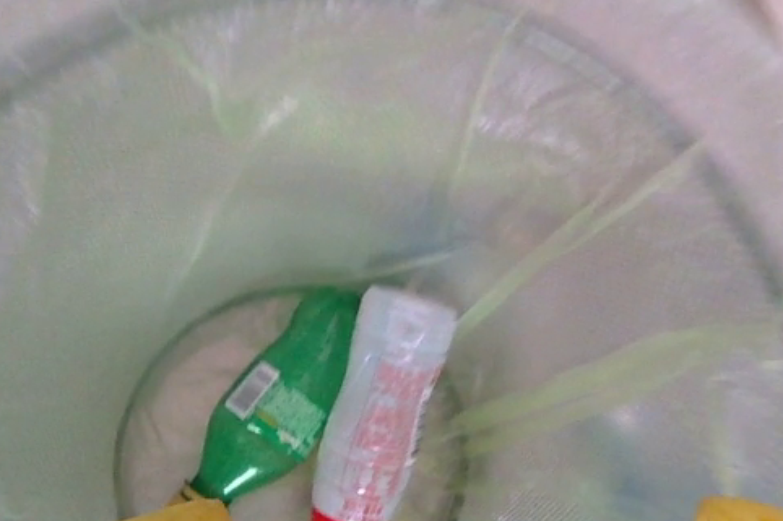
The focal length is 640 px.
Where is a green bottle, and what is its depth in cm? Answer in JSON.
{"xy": [280, 401], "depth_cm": 36.1}
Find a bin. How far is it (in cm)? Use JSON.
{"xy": [629, 231], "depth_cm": 23.5}
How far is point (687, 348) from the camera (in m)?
0.23
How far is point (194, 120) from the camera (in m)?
0.20
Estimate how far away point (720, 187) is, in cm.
20.5
